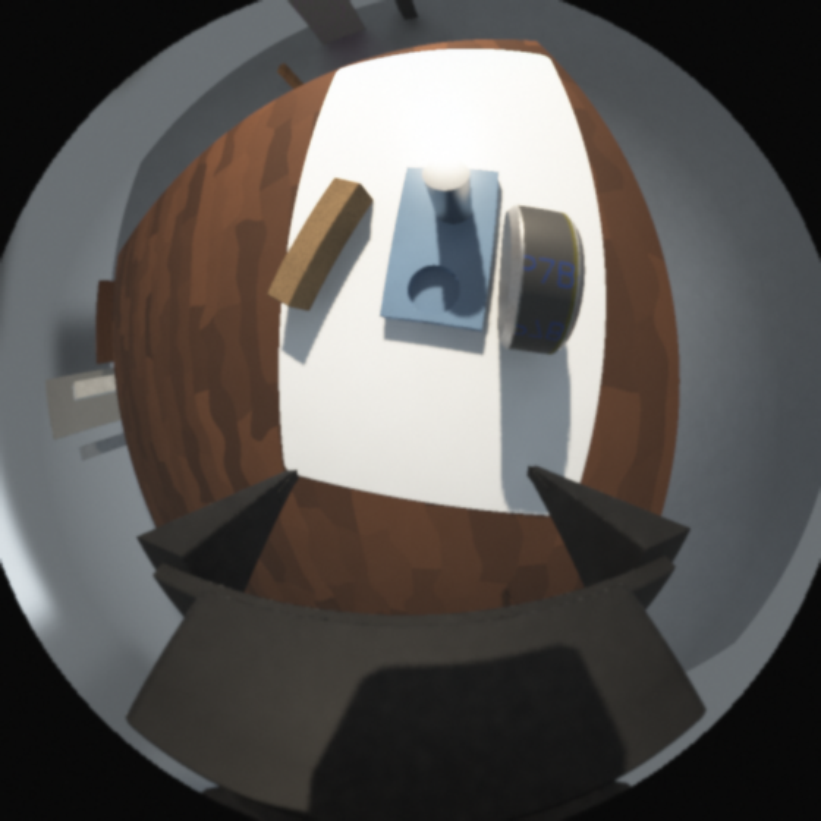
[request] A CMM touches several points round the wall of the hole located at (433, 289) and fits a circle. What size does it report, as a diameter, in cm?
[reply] 3.7
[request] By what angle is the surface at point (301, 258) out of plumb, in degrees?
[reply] 89
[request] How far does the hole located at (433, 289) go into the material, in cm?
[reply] 1.0
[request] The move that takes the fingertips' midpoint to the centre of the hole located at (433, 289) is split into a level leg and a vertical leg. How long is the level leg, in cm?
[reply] 9.9
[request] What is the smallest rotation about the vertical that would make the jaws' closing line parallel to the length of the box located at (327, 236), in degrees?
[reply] 58
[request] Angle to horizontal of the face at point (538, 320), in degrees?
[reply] 43
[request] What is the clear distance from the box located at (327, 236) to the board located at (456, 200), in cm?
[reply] 2.6
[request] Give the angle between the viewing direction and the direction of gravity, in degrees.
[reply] 18
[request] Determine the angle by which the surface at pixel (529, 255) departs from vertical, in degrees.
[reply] 87
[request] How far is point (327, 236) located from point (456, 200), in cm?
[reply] 9.8
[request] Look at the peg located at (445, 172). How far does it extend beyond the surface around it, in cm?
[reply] 4.6
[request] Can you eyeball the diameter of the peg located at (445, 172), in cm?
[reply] 2.8
